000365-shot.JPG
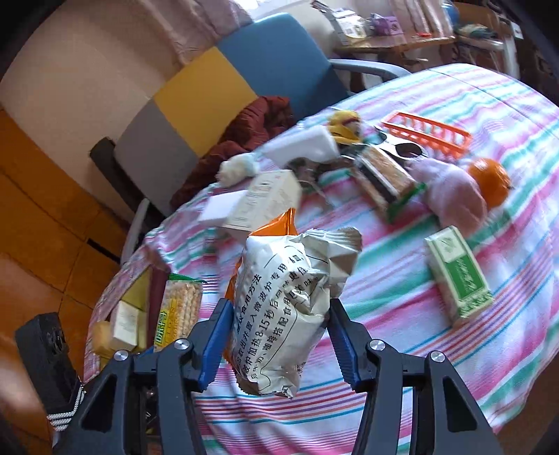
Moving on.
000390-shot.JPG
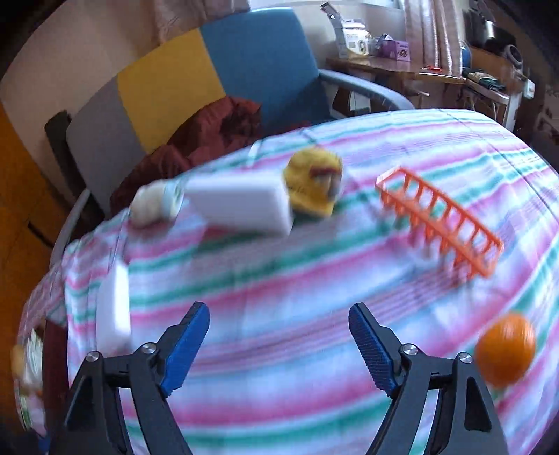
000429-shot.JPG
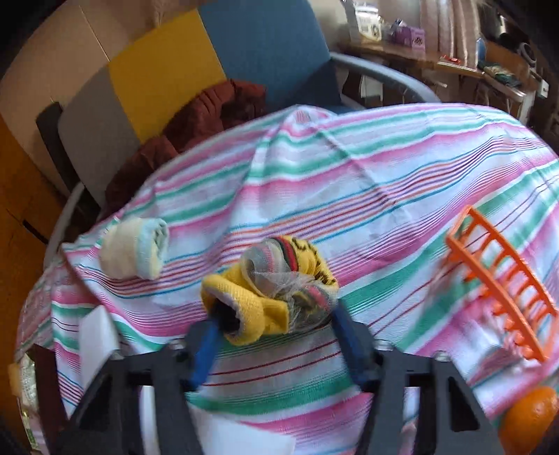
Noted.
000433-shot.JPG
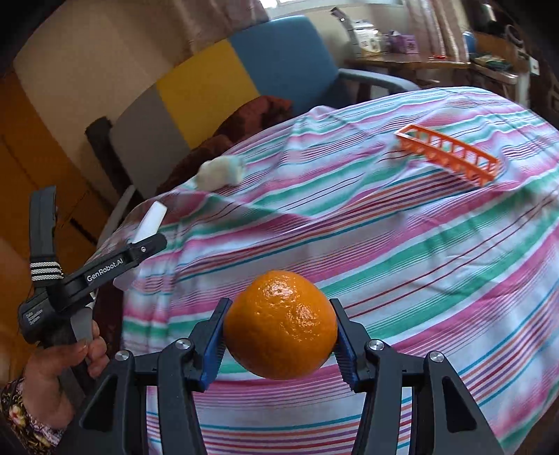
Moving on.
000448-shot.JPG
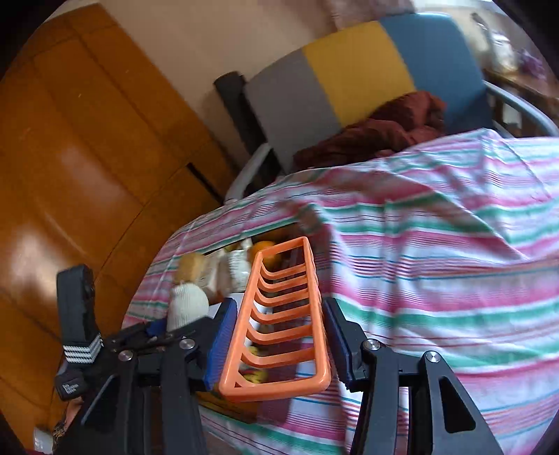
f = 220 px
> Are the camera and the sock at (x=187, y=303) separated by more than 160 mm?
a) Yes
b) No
a) Yes
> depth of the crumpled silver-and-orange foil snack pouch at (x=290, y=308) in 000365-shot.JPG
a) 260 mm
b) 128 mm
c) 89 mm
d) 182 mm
c) 89 mm
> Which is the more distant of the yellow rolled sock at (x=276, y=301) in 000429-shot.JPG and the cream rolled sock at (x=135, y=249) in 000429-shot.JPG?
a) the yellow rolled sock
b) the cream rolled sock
b) the cream rolled sock
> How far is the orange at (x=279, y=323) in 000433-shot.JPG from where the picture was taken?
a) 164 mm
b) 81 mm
b) 81 mm
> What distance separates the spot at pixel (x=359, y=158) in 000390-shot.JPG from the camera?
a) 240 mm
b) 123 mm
a) 240 mm
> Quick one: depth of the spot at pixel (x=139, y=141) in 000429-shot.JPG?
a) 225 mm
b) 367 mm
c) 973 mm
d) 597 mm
d) 597 mm
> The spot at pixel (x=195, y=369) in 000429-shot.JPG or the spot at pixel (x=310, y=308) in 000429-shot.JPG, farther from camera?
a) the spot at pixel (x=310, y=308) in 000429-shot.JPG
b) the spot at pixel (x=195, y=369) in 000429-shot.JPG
a) the spot at pixel (x=310, y=308) in 000429-shot.JPG
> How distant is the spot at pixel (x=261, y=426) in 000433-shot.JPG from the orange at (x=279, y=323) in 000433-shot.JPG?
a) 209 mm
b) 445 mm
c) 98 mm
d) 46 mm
c) 98 mm
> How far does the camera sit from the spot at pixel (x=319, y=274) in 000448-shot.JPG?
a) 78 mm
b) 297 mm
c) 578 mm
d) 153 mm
b) 297 mm
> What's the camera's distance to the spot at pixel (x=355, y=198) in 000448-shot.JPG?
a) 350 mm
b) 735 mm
a) 350 mm
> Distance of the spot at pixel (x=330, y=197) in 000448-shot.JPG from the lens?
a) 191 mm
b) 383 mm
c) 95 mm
b) 383 mm
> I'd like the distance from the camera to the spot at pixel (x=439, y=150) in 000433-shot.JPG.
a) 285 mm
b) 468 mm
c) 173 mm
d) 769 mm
c) 173 mm
